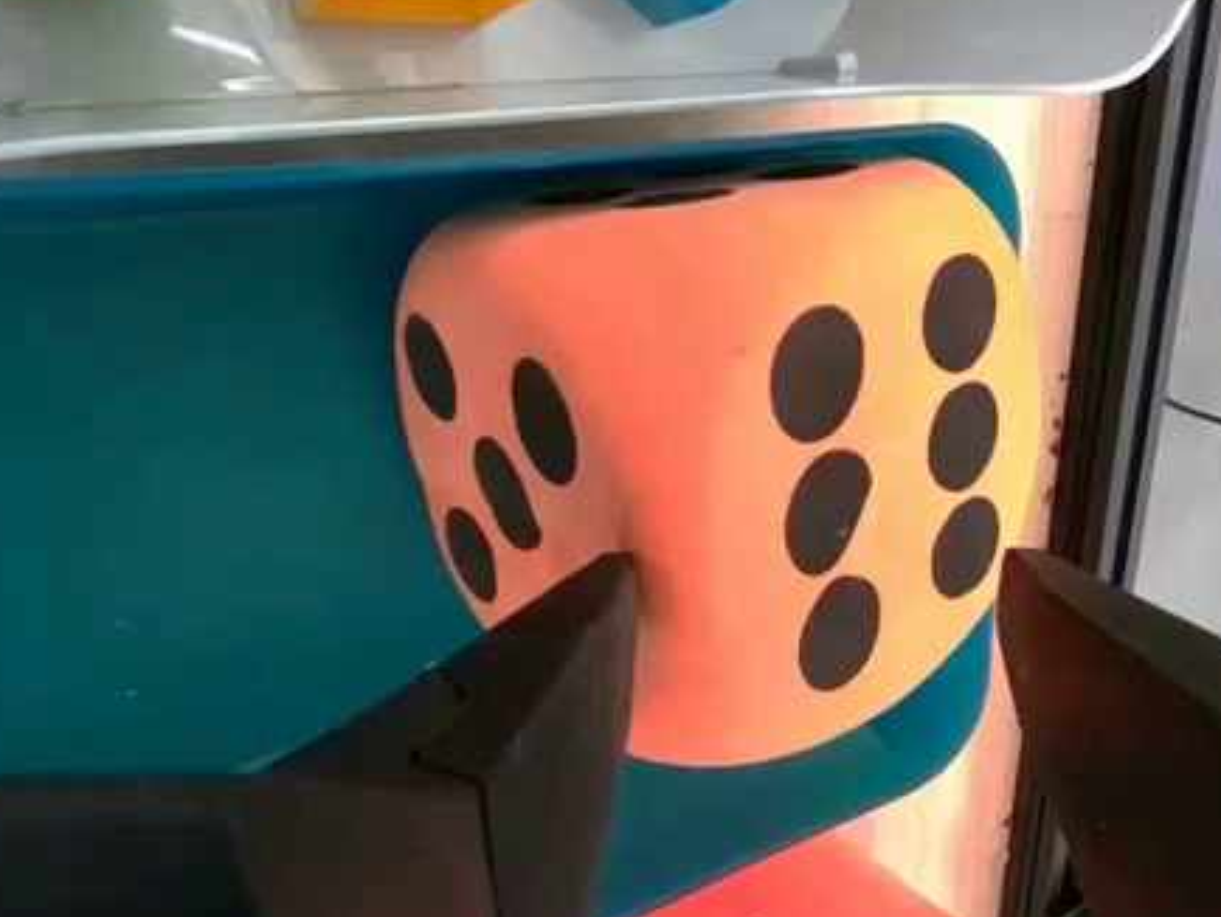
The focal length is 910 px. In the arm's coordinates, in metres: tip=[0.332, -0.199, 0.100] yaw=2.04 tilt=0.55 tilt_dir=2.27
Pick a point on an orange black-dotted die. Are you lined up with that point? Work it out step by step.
Orange black-dotted die: at (724, 454)
Going straight down, the gripper lands at: (815, 584)
Gap right in the picture ≈ -0.013 m
Gap up in the picture ≈ 0.018 m
Picture right, in the arm's axes = (cos(yaw), sin(yaw)) = (cos(2.04), sin(2.04)) = (-0.452, 0.892)
Picture up, in the arm's axes = (-sin(yaw), cos(yaw)) = (-0.892, -0.452)
Move = gap right · picture right + gap up · picture up = -0.013 · (-0.452, 0.892) + 0.018 · (-0.892, -0.452) = (-0.010, -0.020) m
New position = tip + move = (0.332, -0.199) + (-0.010, -0.020) = (0.322, -0.219) m
Distance to move = √((-0.010)² + (-0.020)²) = 0.022 m
Lined up (within 0.02 m)? 0.022 ≥ 0.02, so no
